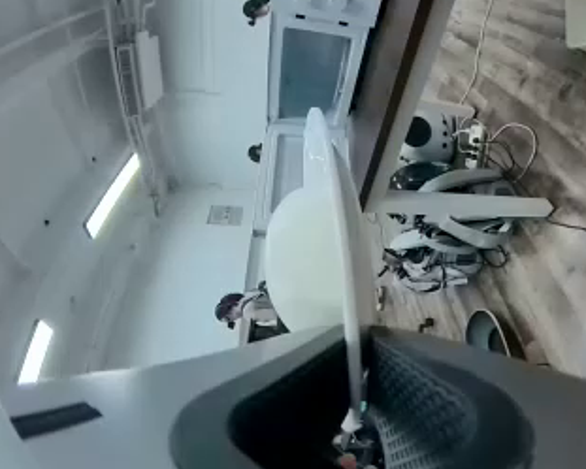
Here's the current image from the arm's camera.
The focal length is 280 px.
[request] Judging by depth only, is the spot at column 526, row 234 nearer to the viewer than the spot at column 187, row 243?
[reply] yes
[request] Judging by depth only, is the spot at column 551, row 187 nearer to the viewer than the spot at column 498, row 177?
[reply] yes
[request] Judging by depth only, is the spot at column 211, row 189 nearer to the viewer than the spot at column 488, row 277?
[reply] no
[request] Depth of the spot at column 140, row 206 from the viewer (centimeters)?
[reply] 443.7 centimeters
